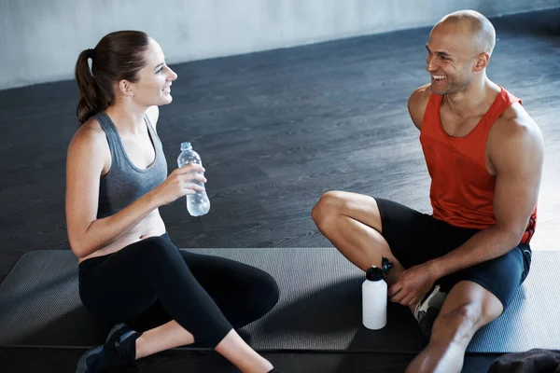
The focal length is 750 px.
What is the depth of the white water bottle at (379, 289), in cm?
207.6
